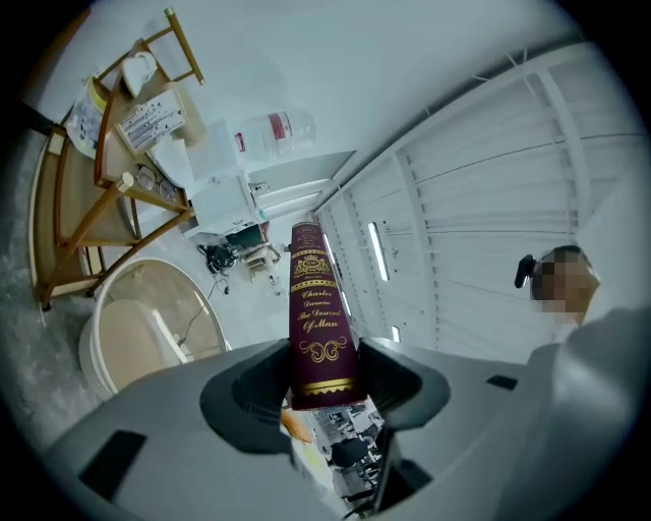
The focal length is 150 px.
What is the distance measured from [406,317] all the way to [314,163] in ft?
12.729

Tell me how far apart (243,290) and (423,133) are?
3.744m

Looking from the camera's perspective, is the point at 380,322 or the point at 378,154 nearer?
the point at 378,154

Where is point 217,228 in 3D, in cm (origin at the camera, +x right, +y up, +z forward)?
(-128.4, 38.1, 158.2)

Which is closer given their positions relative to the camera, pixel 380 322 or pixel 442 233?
pixel 442 233

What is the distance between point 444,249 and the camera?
1.922 meters

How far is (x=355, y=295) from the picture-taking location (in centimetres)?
615.5

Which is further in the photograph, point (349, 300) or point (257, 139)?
point (349, 300)

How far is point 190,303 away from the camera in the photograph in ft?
1.842

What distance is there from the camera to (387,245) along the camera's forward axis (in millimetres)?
3212

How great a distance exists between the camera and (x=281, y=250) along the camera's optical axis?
368.2cm

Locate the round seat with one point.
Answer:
[141,327]

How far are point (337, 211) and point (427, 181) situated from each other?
11.167 ft

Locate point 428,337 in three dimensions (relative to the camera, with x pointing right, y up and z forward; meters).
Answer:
(2.022, -1.507, 2.474)

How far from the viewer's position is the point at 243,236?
8.572 ft

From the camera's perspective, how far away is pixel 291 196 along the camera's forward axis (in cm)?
372.4

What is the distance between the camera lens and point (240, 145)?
666mm

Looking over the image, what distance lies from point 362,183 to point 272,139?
113.85 inches
